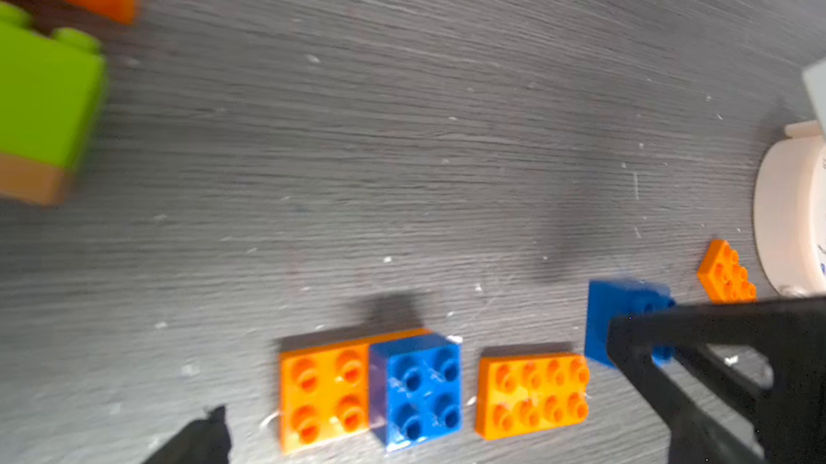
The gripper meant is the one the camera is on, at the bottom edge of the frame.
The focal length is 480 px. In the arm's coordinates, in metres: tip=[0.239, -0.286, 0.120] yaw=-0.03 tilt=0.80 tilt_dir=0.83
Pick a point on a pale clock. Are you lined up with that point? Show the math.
Pale clock: pixel (812, 210)
Going straight down, the gripper lands at: (293, 351)
Offset right in the picture: about 0.363 m
Offset up in the picture: about 0.053 m
Picture right, in the arm's axes = (cos(yaw), sin(yaw)) = (cos(-0.03), sin(-0.03)) = (1.000, -0.030)
Picture up, in the arm's axes = (-sin(yaw), cos(yaw)) = (0.030, 1.000)
Move = offset right * picture right + offset up * picture up = 0.363 * (1.000, -0.030) + 0.053 * (0.030, 1.000) = (0.365, 0.042) m
Target = tip + move = (0.239, -0.286) + (0.365, 0.042) = (0.604, -0.244) m
Length of the move = sqrt(0.365^2 + 0.042^2) = 0.367 m
Lined up (within 0.02 m)? 0.367 >= 0.02, so no
